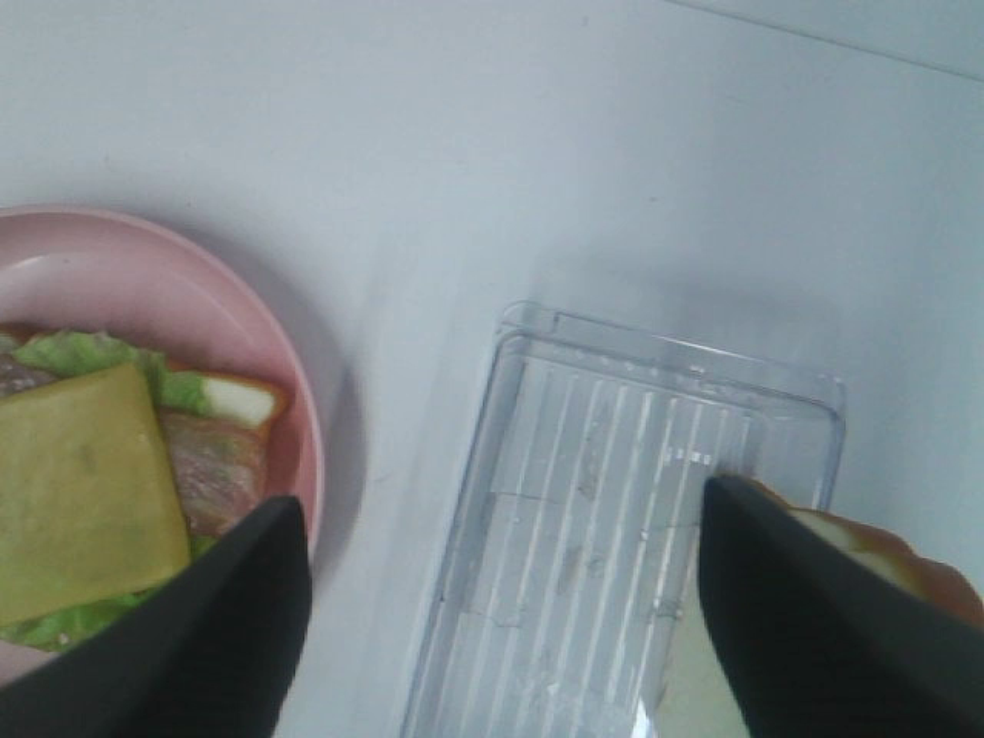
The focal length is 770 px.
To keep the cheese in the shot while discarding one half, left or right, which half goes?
right
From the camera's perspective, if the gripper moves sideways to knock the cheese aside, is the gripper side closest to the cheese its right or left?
left
